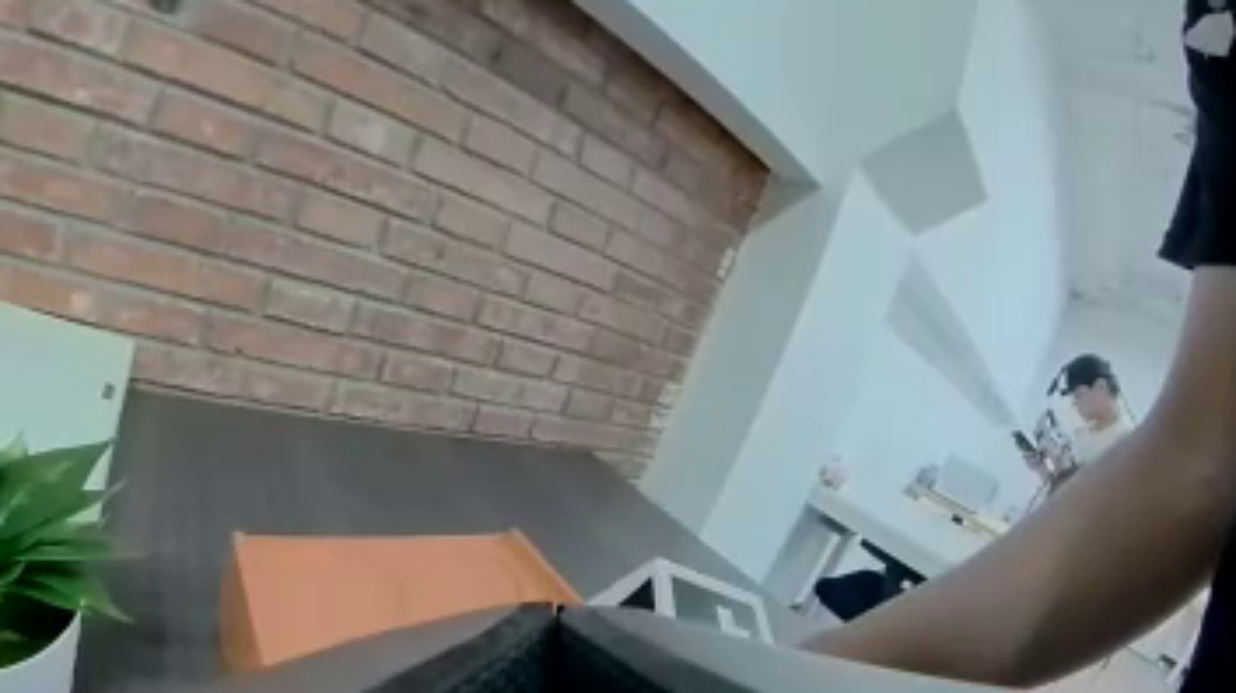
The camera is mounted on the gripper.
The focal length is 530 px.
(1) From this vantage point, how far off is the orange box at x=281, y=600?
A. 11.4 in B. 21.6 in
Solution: A
